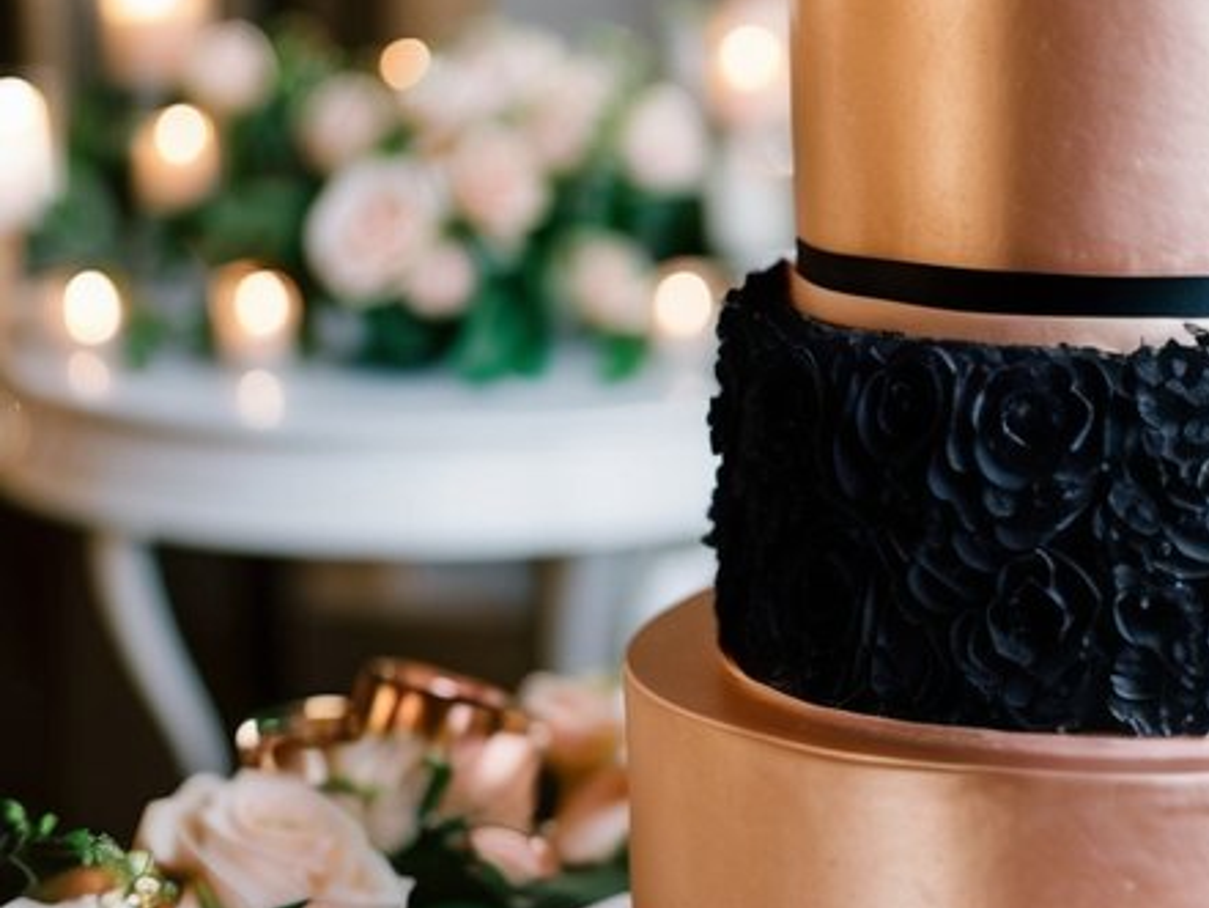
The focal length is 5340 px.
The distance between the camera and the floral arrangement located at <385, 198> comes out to 3.23 metres.
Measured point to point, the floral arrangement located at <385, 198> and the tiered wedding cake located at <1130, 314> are 1.72 metres apart.
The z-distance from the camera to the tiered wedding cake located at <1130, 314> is 1.57 metres.
